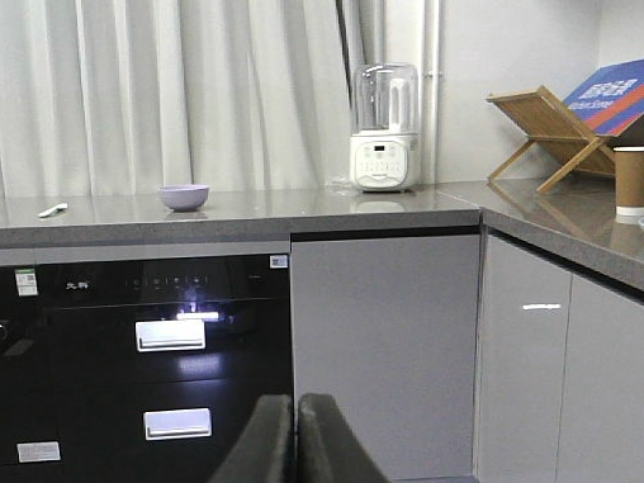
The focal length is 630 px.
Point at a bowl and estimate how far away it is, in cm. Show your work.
Pixel: (180, 197)
Edge pixels: (161, 197), (206, 197)
Size in the image = 206 - 161 = 45 px
Real size ≈ 10.8 cm
Depth = focal length · real size / size in the image = 630 · 10.8 / 45 = 151.2 cm
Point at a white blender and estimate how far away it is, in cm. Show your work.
Pixel: (383, 157)
Edge pixels: (385, 64), (385, 189)
Size in the image = 189 - 64 = 125 px
Real size ≈ 36.7 cm
Depth = focal length · real size / size in the image = 630 · 36.7 / 125 = 185.0 cm
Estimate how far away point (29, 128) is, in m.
2.014
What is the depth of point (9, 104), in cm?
197.9
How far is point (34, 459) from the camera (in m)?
1.537
